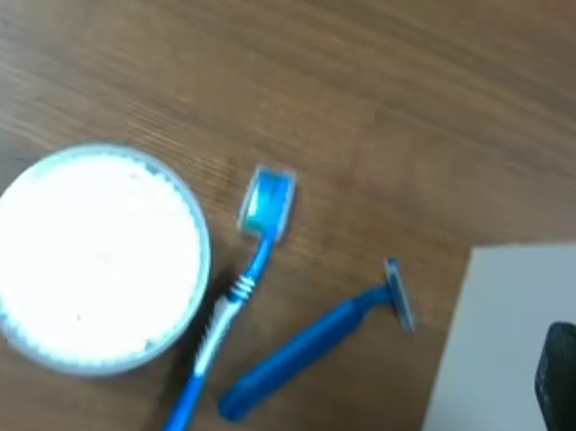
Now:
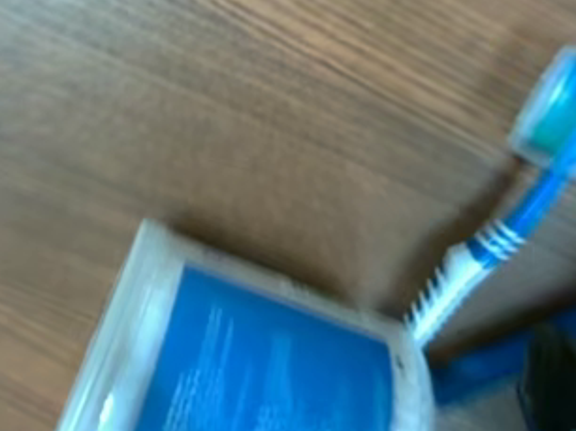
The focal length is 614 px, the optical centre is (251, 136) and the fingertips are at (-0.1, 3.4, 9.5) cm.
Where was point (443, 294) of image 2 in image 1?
[214, 332]
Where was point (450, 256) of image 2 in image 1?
[216, 305]
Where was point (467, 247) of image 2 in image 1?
[225, 296]
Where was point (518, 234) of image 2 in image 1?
[253, 282]
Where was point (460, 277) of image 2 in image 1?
[223, 317]
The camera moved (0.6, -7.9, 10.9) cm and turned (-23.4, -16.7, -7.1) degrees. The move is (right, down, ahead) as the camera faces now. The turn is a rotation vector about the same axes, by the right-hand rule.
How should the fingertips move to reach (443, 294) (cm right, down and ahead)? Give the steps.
Match in image 1: (214, 332)
Lens distortion: small
Without the rotation = (214, 332) rotated by (23.4, 16.7, 7.1) degrees = (387, 80)
Shift in y = 80 - 294 = -214 px
Pixels from centre = 80 - 136 = -56 px
Depth = (focal length * move down - pixels from centre * move ahead) / shift = (614 * (-7.9) - (-56) * 10.9) / (-214) = (-4850.6 - (-610.4)) / (-214) = -4240.2 / (-214) = 19.8 cm
Right of the camera = (x - centre x) * depth / focal length = (443 - 251) * 19.8 / 614 = 6.2 cm
Down from the camera = (y - centre y) * depth / focal length = (294 - 136) * 19.8 / 614 = 5.1 cm
Offset = (right, down, depth) - fingertips = (6.2, 5.1, 19.8) - (-0.1, 3.4, 9.5) = (6.3, 1.7, 10.3) cm
Is that point where the fingertips would close? no
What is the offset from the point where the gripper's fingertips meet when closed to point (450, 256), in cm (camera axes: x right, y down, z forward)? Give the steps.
Match in image 1: (216, 305)
Lens distortion: small
Without the rotation = (216, 305) rotated by (23.4, 16.7, 7.1) degrees = (393, 55)
Shift in y = 55 - 256 = -201 px
Pixels from centre = 55 - 136 = -81 px
Depth = (focal length * move down - pixels from centre * move ahead) / shift = (614 * (-7.9) - (-81) * 10.9) / (-201) = (-4850.6 - (-882.9)) / (-201) = -3967.7 / (-201) = 19.7 cm
Right of the camera = (x - centre x) * depth / focal length = (450 - 251) * 19.7 / 614 = 6.4 cm
Down from the camera = (y - centre y) * depth / focal length = (256 - 136) * 19.7 / 614 = 3.9 cm
Offset = (right, down, depth) - fingertips = (6.4, 3.9, 19.7) - (-0.1, 3.4, 9.5) = (6.5, 0.5, 10.2) cm
Is that point where the fingertips would close? no
